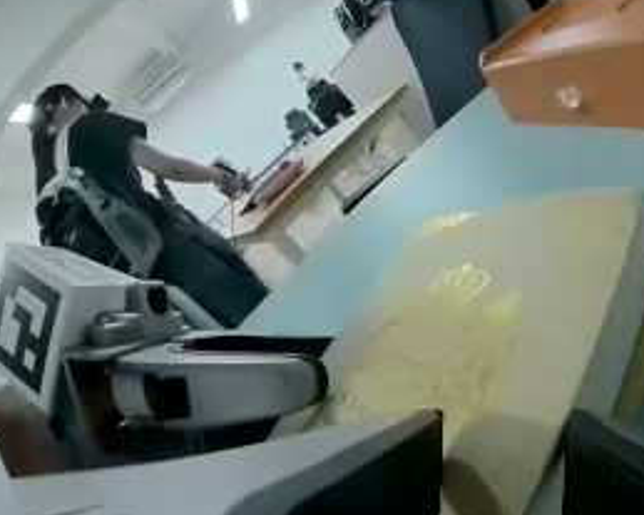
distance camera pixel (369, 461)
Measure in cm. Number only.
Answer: 7.5
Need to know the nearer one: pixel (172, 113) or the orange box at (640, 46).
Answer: orange box at (640, 46)
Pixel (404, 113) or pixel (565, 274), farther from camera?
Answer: pixel (404, 113)
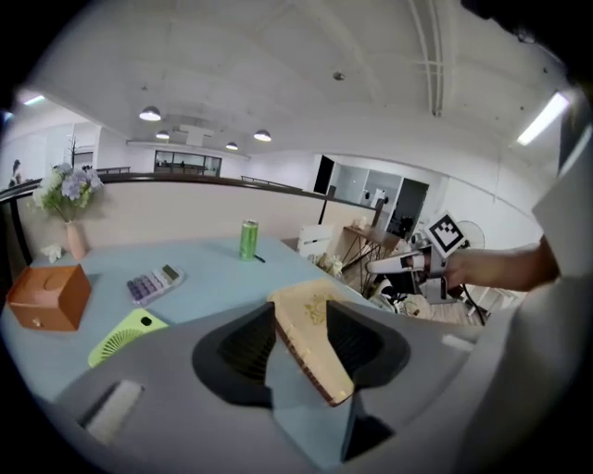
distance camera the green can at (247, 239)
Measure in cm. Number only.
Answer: 46.3
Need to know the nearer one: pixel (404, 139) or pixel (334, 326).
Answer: pixel (334, 326)
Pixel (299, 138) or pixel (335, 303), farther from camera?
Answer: pixel (299, 138)
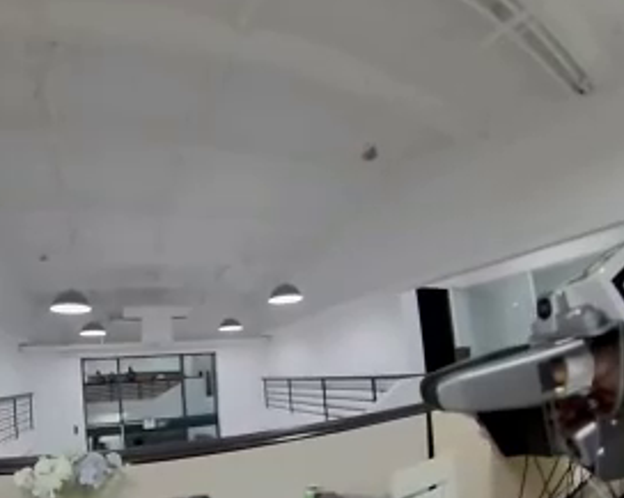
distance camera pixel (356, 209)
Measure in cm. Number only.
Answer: 511.4
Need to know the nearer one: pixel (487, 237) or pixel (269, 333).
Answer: pixel (487, 237)
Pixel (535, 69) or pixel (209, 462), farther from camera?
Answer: pixel (535, 69)
